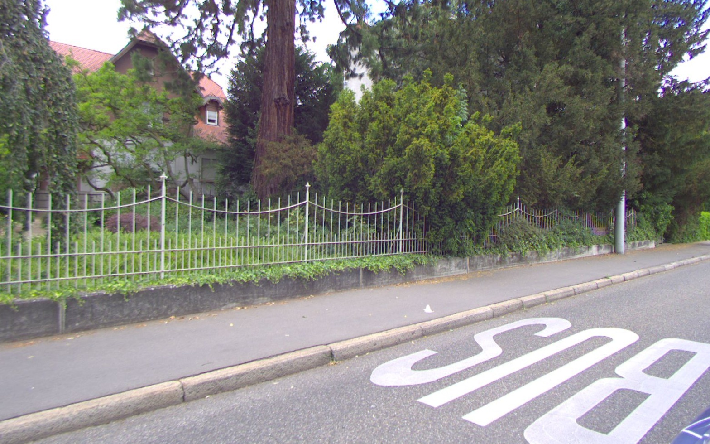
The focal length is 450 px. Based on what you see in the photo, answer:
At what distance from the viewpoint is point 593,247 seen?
14500 millimetres

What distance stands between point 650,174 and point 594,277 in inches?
424

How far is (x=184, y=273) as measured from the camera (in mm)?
5845

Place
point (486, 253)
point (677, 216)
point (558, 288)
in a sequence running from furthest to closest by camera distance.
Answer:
1. point (677, 216)
2. point (486, 253)
3. point (558, 288)

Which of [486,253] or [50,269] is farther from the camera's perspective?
[486,253]

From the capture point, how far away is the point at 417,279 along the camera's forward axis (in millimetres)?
8519

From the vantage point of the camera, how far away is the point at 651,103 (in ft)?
51.3

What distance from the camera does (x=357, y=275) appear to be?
757 centimetres

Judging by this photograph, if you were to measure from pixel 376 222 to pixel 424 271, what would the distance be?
140cm

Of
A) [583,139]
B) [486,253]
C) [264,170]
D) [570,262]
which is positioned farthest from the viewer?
[583,139]

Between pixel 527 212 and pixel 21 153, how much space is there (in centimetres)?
1104

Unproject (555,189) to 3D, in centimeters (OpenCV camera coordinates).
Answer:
(531, -85, 1216)

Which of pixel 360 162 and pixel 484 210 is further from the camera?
pixel 484 210

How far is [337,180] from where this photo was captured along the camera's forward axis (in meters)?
9.51

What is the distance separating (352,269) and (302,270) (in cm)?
102

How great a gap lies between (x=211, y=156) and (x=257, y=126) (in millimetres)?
11916

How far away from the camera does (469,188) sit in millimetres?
9044

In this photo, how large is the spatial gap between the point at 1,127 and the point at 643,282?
40.2 feet

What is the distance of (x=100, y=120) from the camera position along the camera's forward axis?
73.4ft

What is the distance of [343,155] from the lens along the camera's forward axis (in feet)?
30.2

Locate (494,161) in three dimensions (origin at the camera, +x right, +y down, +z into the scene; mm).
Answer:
(3048, -1290, 9954)

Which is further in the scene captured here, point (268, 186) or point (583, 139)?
point (268, 186)

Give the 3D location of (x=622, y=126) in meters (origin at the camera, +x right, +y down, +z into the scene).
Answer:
(8.99, -3.09, 15.43)
